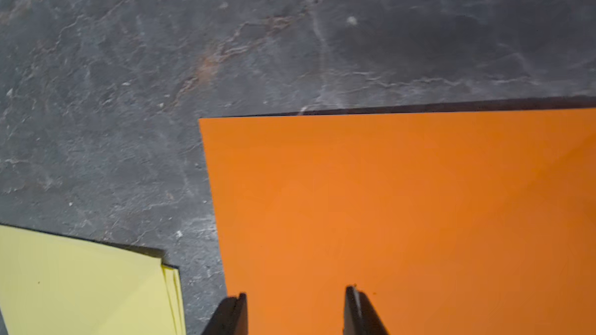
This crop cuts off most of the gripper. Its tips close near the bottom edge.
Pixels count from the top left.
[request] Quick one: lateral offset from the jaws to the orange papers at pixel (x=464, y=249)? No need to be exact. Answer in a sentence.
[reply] Taken left-right from the claw, the orange papers at pixel (x=464, y=249) is located 0.08 m to the right.
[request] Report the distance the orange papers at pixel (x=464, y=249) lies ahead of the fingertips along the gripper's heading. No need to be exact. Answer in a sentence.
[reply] The forward offset of the orange papers at pixel (x=464, y=249) from the gripper's fingertips along the gripper's axis is 0.06 m.
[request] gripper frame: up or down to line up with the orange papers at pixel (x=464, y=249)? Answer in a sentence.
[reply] In the end effector's frame, pointing straight at the orange papers at pixel (x=464, y=249) requires the gripper to move down.
